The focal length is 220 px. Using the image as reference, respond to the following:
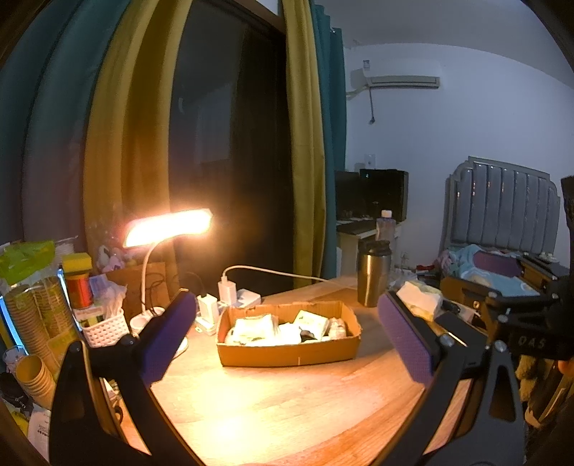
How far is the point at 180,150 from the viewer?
0.791 m

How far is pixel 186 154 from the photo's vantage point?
2.673 ft

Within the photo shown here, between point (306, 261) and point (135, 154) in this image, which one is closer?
point (135, 154)

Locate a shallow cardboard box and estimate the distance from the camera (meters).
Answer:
[287, 353], 0.335 meters

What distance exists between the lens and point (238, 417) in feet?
0.780

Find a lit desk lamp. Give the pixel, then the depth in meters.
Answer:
[168,226], 0.263 meters

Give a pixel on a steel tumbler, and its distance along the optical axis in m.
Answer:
(373,272), 0.507 m

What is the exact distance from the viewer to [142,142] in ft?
1.538

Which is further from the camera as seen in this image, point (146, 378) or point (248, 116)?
point (248, 116)

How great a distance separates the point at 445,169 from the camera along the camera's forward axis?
5.340 ft

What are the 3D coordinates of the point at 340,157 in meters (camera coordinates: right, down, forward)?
(0.440, -0.593, 1.642)

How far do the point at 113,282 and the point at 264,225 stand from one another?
86.3cm

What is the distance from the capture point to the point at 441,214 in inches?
68.42

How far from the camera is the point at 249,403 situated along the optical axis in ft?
0.878

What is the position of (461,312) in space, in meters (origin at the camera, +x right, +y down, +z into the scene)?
(0.466, 0.213, 0.412)

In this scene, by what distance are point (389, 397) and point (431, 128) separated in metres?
2.245

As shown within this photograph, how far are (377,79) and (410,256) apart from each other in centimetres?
186.6

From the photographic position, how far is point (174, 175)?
0.773 m

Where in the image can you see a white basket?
(105, 328)

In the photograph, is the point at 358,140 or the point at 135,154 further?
the point at 358,140

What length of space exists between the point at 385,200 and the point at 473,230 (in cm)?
98.4
